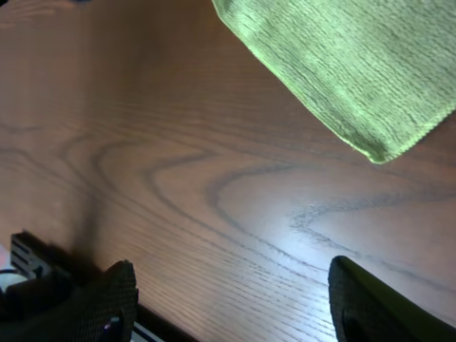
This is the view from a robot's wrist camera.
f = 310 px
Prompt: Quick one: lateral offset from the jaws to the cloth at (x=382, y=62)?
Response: 0.098m right to line up with the cloth at (x=382, y=62).

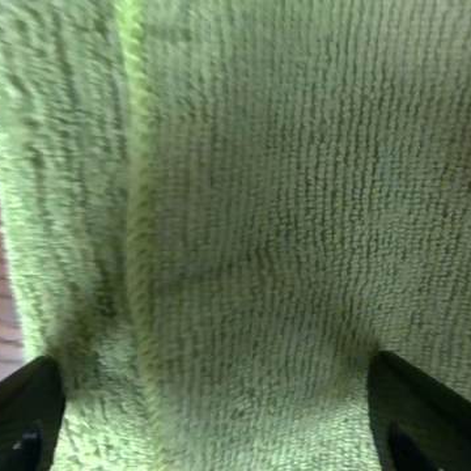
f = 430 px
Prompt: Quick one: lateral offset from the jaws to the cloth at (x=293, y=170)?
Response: 0.020m right to line up with the cloth at (x=293, y=170).

